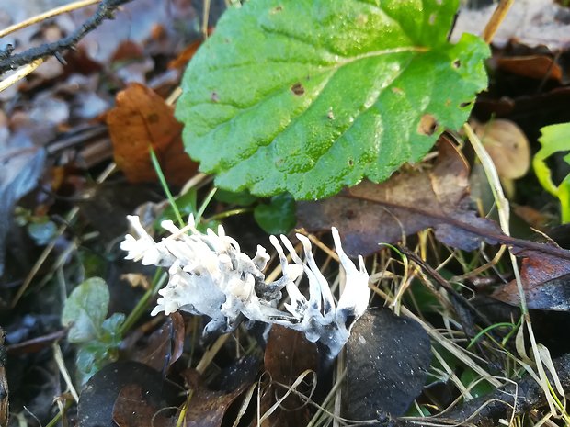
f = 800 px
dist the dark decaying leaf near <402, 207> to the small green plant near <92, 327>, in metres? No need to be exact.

0.09 m

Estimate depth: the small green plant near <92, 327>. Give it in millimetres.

209 mm

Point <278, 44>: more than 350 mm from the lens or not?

no

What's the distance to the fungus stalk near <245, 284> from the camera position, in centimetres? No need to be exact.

17 cm

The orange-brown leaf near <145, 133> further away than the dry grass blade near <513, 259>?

yes

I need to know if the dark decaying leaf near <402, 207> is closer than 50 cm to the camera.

yes

